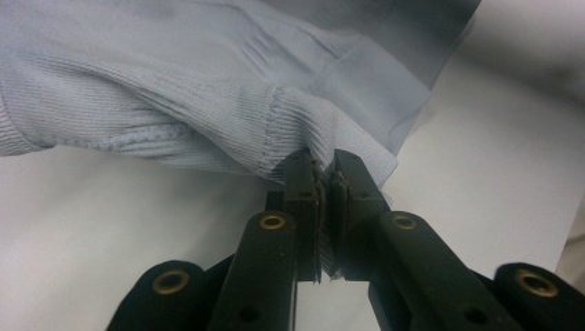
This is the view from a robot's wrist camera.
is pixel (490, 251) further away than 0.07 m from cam yes
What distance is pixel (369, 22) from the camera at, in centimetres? About 21.0 cm.
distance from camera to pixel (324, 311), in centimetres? Roughly 15.2 cm from the viewpoint.
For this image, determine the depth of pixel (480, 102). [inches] The camera is 8.3 in from pixel (480, 102).
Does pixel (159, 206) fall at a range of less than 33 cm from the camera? yes
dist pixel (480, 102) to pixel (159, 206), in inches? ~8.8 in
